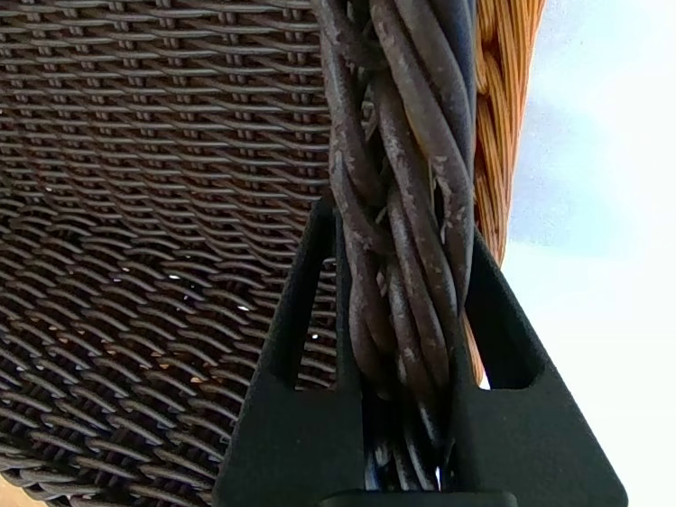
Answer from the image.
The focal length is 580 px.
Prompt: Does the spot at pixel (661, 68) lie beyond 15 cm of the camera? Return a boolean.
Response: true

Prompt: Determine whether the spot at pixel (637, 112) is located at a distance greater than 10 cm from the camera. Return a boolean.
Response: true

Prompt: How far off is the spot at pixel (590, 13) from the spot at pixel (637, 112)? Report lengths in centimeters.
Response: The distance is about 4.5 cm.

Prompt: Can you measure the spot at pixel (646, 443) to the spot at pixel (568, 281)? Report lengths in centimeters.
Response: Estimated: 10.0 cm.

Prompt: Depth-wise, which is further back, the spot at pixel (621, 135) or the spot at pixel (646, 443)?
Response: My answer is the spot at pixel (646, 443).

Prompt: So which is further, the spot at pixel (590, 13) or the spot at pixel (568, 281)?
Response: the spot at pixel (568, 281)

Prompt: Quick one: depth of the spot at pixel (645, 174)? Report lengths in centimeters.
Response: 24.6 cm or so.

